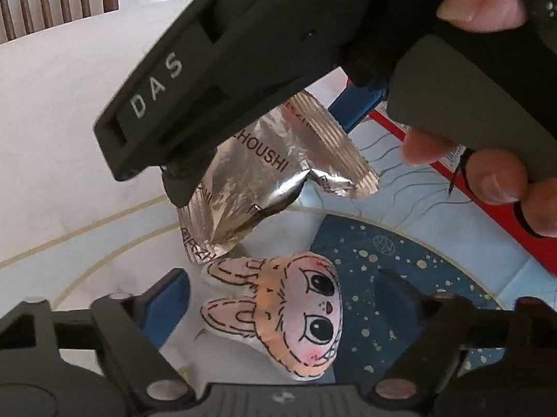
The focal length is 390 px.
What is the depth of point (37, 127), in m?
0.23
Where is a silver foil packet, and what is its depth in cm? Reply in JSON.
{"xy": [258, 172], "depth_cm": 17.7}
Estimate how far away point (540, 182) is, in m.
0.09
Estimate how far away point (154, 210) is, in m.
0.19
